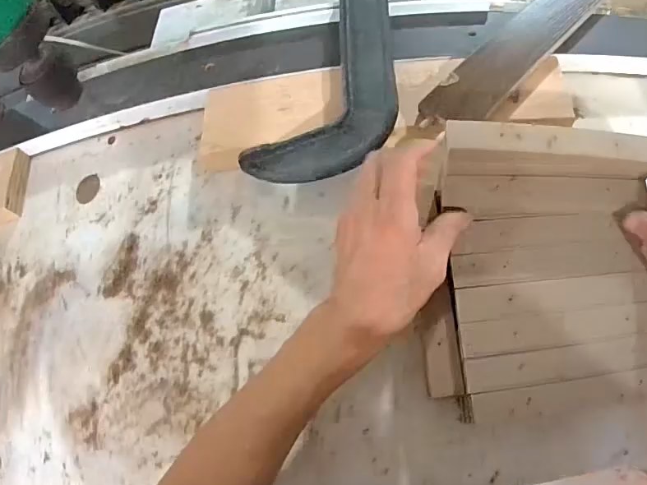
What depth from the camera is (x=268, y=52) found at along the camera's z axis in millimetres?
511

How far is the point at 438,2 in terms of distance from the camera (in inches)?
19.73

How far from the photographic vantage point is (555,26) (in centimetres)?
47.1

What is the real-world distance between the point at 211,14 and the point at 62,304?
40.3 cm

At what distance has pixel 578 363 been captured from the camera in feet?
1.087

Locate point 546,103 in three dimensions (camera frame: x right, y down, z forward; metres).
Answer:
(0.206, -0.139, 0.439)

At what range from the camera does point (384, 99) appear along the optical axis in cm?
42.6

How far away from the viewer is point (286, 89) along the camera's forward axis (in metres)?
0.488

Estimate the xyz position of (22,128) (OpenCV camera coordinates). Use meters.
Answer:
(-0.407, -0.155, 0.572)

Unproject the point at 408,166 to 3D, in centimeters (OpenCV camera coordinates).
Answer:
(5.6, -5.1, 33.5)

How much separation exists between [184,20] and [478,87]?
421mm

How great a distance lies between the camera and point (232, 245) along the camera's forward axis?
483mm

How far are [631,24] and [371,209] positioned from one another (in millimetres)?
403

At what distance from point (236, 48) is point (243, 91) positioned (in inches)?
2.59

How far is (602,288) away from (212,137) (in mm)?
390

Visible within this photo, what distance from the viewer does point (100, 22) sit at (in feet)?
3.315

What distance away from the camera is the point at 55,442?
0.452 meters
